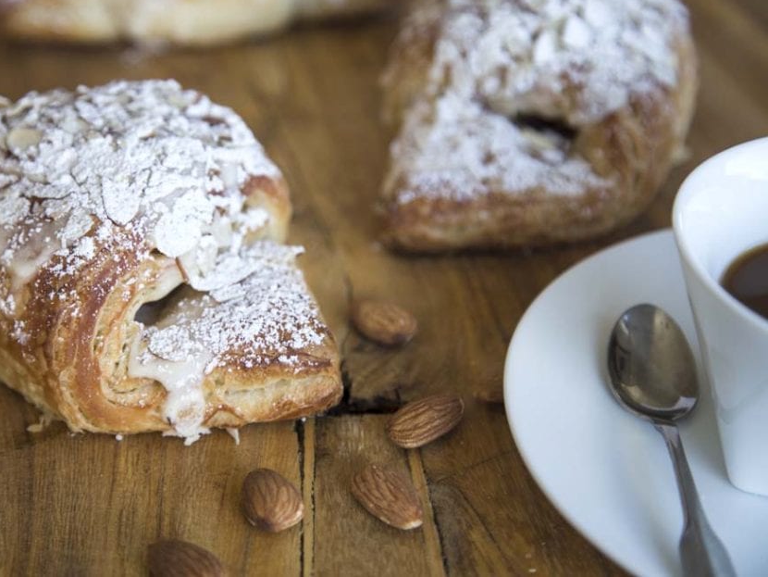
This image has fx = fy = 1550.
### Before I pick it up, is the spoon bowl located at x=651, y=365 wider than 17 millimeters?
yes

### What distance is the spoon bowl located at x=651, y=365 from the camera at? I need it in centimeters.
38.6

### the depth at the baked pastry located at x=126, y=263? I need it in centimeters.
40.1

